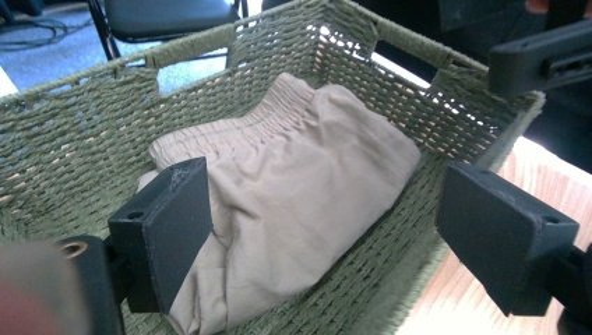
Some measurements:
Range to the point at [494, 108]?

About 290 mm

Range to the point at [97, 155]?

About 267 mm

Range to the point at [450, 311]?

About 254 mm

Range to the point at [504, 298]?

About 71 mm

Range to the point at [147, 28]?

About 838 mm

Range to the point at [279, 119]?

About 331 mm

